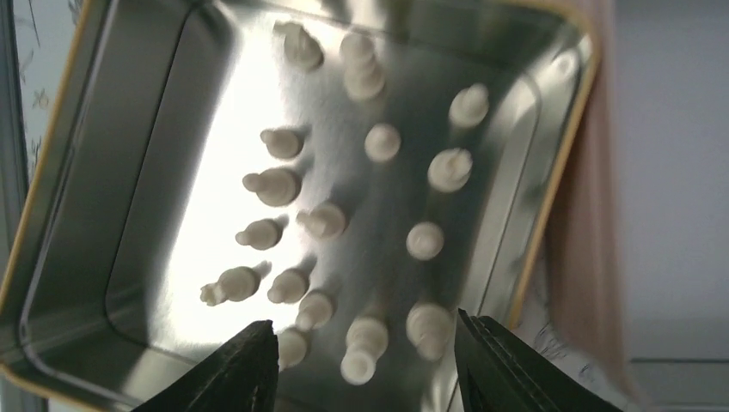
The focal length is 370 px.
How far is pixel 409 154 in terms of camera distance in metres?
0.173

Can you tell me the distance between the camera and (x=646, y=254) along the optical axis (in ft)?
0.546

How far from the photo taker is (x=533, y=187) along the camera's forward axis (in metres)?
0.161

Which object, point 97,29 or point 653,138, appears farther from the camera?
point 653,138

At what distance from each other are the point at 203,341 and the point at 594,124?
19.2 cm

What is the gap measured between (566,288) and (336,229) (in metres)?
0.100

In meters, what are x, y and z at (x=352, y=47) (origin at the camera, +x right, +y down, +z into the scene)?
(-0.006, -0.074, 0.168)

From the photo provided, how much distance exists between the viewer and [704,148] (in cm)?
16.6

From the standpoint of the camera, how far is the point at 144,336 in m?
0.185

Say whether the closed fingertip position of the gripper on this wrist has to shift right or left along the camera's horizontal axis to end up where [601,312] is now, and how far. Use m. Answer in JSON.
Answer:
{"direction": "right", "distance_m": 0.077}

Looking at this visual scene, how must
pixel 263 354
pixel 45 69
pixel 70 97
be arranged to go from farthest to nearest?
pixel 45 69 → pixel 70 97 → pixel 263 354

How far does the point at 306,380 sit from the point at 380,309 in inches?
1.96

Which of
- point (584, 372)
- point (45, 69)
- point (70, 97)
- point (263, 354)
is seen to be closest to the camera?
point (263, 354)

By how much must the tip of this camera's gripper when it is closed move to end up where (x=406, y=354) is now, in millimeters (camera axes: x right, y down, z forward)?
(17, 34, 76)

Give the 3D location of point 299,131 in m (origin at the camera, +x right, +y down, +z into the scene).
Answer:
(-0.032, -0.038, 0.179)

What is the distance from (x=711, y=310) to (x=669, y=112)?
0.091 meters

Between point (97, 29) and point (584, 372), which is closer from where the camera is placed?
point (97, 29)

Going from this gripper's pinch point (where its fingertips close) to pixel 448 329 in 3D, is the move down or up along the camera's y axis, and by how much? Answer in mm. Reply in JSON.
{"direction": "down", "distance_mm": 20}

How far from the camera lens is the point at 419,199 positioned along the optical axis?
17.2 cm

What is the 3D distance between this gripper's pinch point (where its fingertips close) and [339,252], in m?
0.083

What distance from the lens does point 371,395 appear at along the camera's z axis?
172 millimetres

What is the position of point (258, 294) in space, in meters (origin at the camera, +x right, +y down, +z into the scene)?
(-0.053, 0.042, 0.180)

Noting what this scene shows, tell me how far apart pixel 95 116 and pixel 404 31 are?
13.9 cm

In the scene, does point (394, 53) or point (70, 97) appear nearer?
point (70, 97)

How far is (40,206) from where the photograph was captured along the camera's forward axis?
14.2 centimetres

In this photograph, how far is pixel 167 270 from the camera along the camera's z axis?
0.607 ft

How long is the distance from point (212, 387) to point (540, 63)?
15.8 cm
